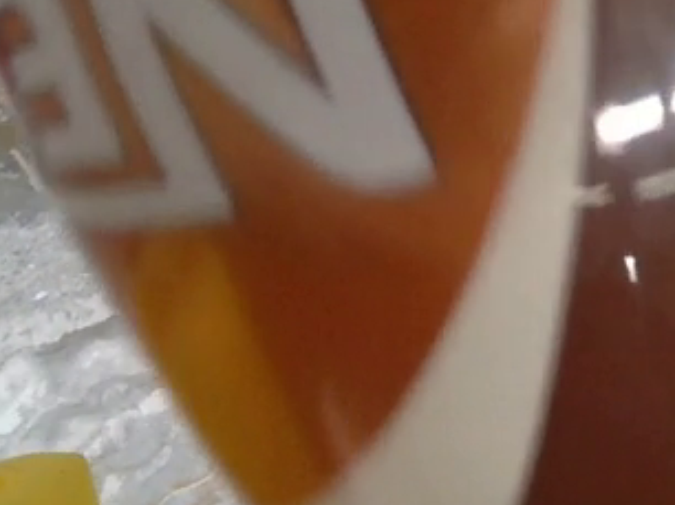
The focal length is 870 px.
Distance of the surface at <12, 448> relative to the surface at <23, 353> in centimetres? About 2.6cm, straight-line.
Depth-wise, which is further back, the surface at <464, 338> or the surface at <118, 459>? That would be the surface at <118, 459>.
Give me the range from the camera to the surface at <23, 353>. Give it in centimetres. That's 25.8cm.
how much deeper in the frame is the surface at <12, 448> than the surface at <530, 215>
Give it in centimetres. About 19.6cm.
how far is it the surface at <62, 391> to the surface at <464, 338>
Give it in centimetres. Straight line: 22.4cm.
